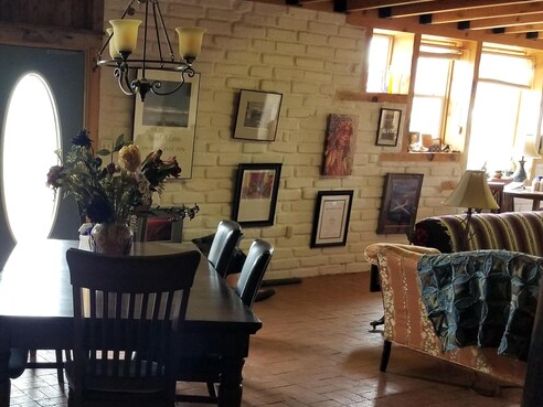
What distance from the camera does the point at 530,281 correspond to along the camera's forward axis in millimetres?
3235

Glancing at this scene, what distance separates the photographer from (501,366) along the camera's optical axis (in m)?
3.55

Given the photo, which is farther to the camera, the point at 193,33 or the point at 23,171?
the point at 23,171

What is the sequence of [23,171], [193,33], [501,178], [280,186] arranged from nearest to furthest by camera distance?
[193,33], [23,171], [280,186], [501,178]

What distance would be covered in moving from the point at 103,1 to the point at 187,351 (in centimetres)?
316

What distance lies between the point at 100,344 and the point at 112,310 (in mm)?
160

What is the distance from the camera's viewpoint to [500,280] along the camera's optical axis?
335 centimetres

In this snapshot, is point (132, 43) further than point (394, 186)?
No

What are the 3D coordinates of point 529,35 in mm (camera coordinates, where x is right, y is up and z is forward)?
(2853, 1858, 7674)

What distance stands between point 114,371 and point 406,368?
2.29m

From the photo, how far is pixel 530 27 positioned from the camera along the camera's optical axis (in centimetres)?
700

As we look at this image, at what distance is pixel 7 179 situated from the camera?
4.85m

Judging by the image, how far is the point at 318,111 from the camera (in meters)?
6.17

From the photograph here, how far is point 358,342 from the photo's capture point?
185 inches

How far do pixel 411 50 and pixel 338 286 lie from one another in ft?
7.93

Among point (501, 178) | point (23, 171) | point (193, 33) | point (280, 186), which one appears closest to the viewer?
point (193, 33)

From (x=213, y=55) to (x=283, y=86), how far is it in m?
0.72

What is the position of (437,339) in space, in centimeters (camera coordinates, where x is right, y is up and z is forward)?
(90, -74, 375)

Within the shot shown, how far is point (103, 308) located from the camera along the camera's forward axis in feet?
7.69

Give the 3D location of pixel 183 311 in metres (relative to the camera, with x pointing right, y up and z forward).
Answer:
(-0.31, -0.38, 2.40)

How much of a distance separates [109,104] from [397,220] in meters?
3.18

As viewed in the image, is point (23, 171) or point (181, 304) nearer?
point (181, 304)

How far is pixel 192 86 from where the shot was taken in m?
5.38
